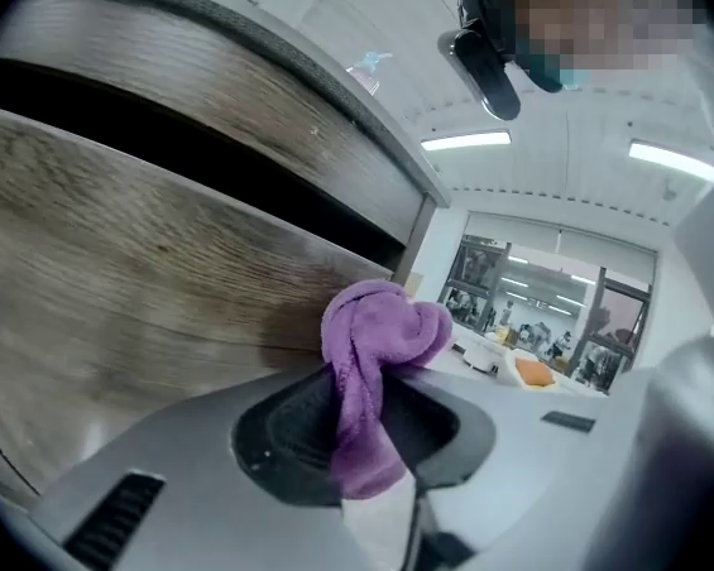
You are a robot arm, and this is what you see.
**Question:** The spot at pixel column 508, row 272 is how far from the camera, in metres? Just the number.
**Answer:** 2.95

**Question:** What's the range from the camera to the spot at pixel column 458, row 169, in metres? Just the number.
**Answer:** 2.75

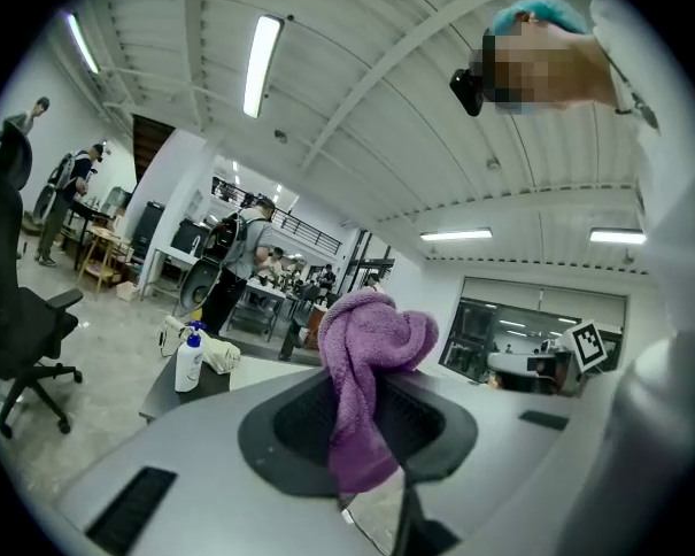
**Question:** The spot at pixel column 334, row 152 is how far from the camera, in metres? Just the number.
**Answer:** 2.08

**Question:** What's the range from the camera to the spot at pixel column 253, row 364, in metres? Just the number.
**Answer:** 0.53

